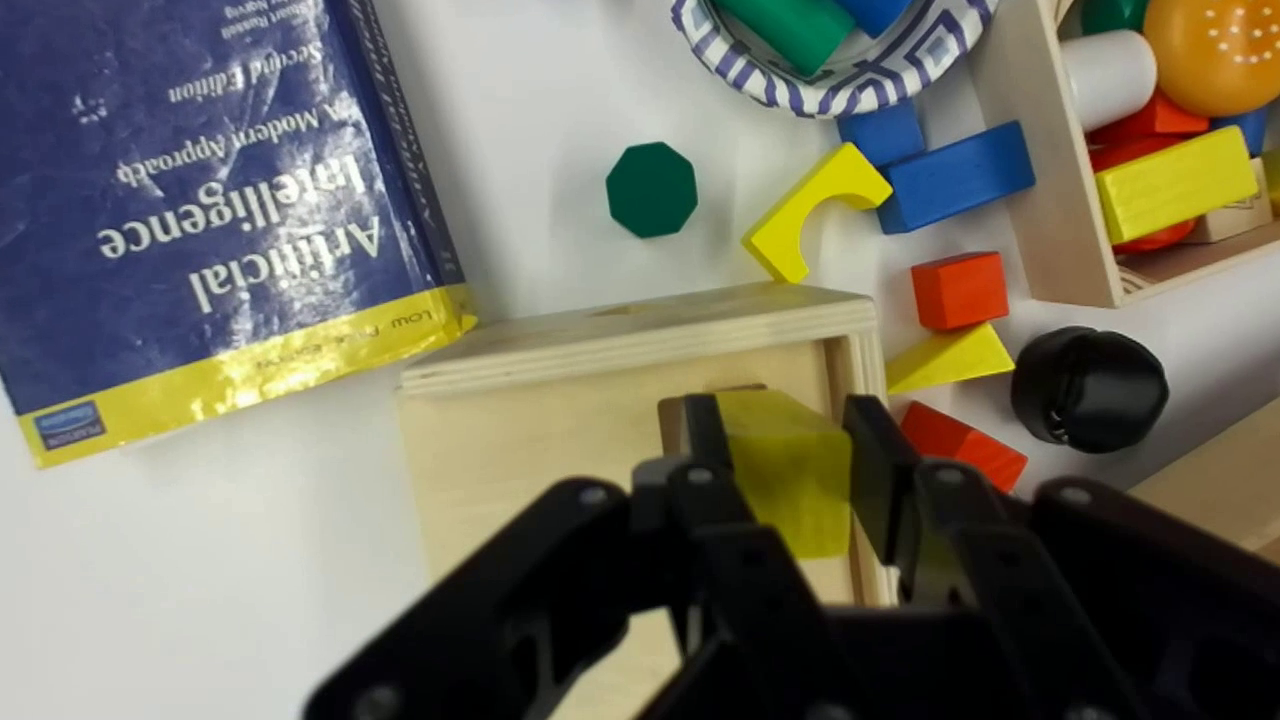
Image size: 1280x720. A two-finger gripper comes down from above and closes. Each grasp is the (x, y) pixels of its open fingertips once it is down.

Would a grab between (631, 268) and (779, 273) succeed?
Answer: No

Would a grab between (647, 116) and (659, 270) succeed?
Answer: Yes

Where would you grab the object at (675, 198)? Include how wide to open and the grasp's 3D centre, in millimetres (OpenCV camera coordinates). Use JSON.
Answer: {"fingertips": [[588, 171], [711, 217]], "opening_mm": 61, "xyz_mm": [2, -77, 338]}

